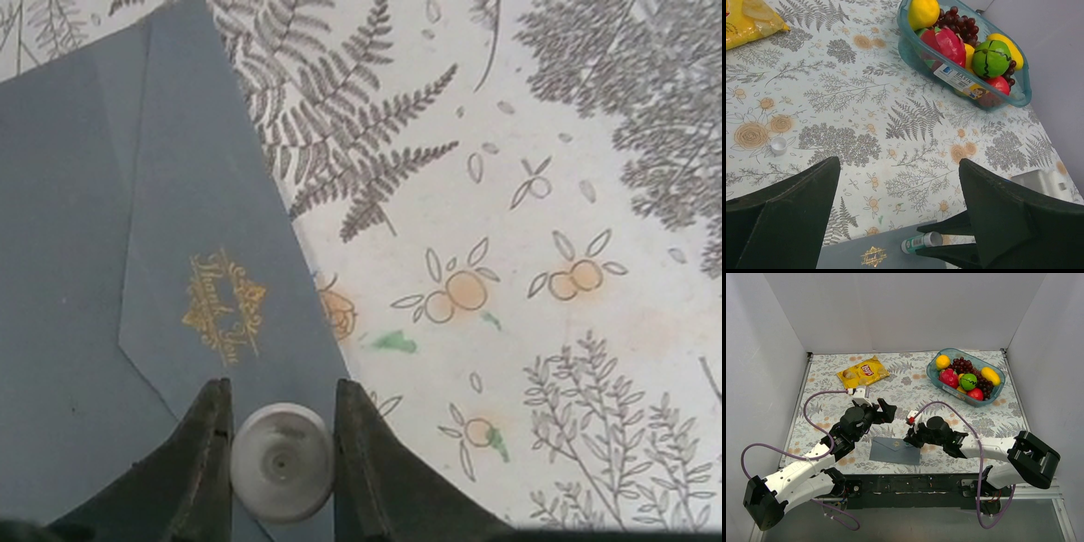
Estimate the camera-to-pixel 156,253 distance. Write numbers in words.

twenty-three centimetres

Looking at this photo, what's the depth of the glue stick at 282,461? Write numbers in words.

eleven centimetres

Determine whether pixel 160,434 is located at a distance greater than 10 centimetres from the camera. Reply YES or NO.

YES

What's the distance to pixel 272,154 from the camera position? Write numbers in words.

twenty-four centimetres

